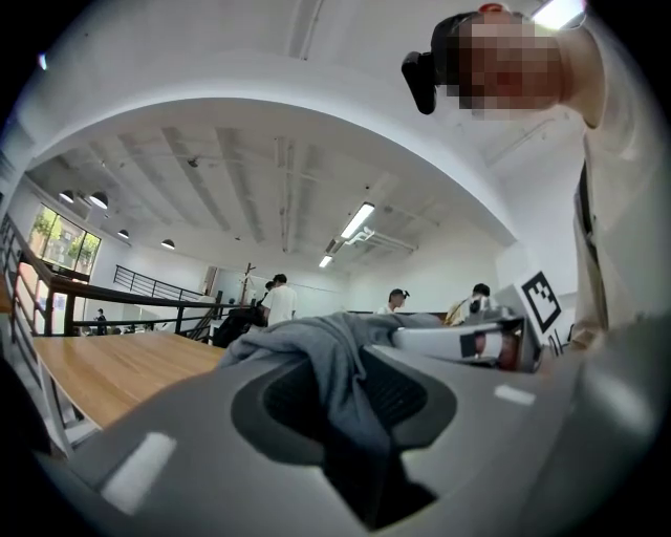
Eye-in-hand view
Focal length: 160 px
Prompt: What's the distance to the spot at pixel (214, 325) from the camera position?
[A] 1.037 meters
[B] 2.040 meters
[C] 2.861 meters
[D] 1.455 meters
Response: B

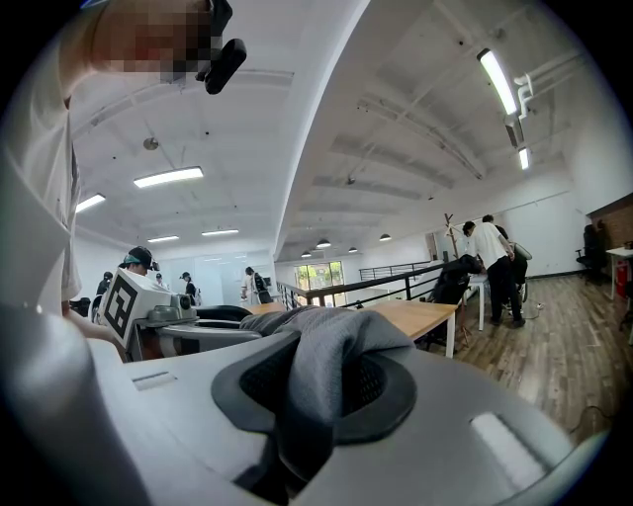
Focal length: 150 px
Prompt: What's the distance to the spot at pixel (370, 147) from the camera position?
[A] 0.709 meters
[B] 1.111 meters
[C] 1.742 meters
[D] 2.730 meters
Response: D

